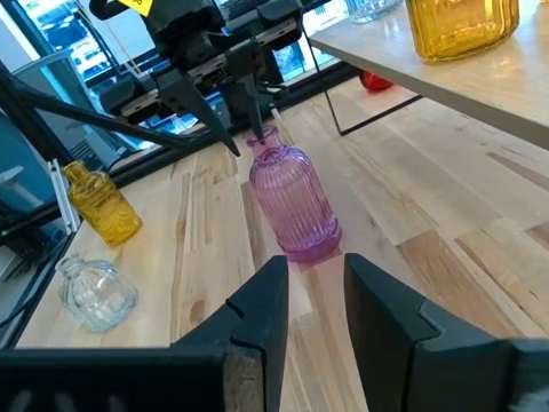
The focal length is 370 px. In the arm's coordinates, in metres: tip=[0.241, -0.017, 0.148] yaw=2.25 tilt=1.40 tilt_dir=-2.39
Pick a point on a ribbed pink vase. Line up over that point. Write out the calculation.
Ribbed pink vase: pixel (283, 177)
Where the gripper would land: below the picture
Error right in the picture ≈ -0.035 m
Error up in the picture ≈ 0.190 m
Picture right, in the arm's axes = (cos(yaw), sin(yaw)) = (cos(2.25), sin(2.25)) = (-0.628, 0.778)
Picture up, in the arm's axes = (-sin(yaw), cos(yaw)) = (-0.778, -0.628)
Move = error right × picture right + error up × picture up = -0.035 × (-0.628, 0.778) + 0.190 × (-0.778, -0.628) = (-0.126, -0.147) m
Target = tip + move = (0.241, -0.017) + (-0.126, -0.147) = (0.115, -0.164) m
Length of the move = √((-0.126)² + (-0.147)²) = 0.194 m
Lined up before moving (within 0.02 m)? 0.194 ≥ 0.02, so no
